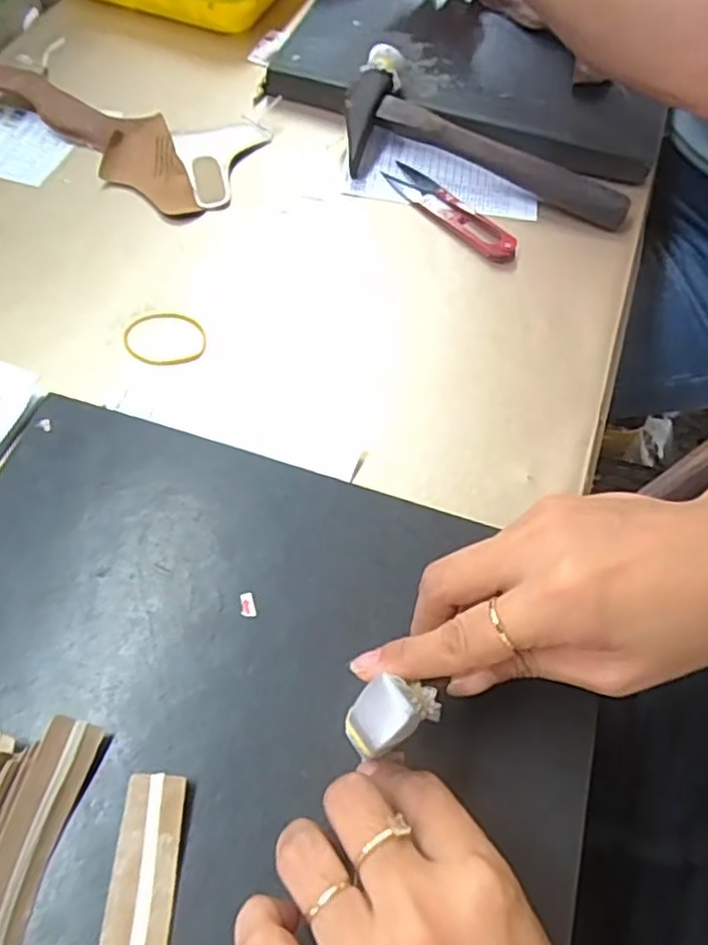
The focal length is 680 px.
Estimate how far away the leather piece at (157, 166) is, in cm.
47.7
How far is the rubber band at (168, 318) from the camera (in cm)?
40.9
